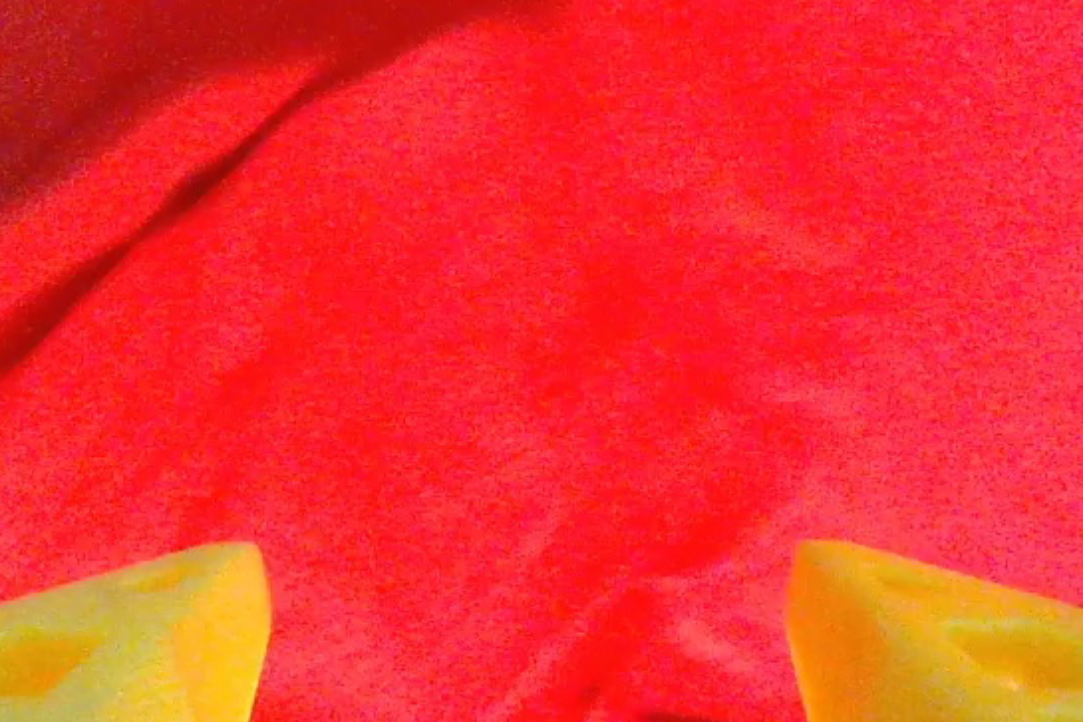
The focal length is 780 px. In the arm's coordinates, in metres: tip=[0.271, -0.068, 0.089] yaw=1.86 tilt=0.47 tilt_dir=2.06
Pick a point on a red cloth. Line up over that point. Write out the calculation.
Red cloth: at (525, 221)
Going straight down, the gripper lands at: (353, 342)
Gap right in the picture ≈ 0.039 m
Gap up in the picture ≈ 0.021 m
Picture right, in the arm's axes = (cos(yaw), sin(yaw)) = (cos(1.86), sin(1.86)) = (-0.285, 0.958)
Picture up, in the arm's axes = (-sin(yaw), cos(yaw)) = (-0.958, -0.285)
Move = gap right × picture right + gap up × picture up = 0.039 × (-0.285, 0.958) + 0.021 × (-0.958, -0.285) = (-0.031, 0.031) m
Goal = tip + move = (0.271, -0.068) + (-0.031, 0.031) = (0.240, -0.037) m
Distance to move = √((-0.031)² + 0.031²) = 0.044 m
Already lined up (within 0.02 m)? 0.044 ≥ 0.02, so no
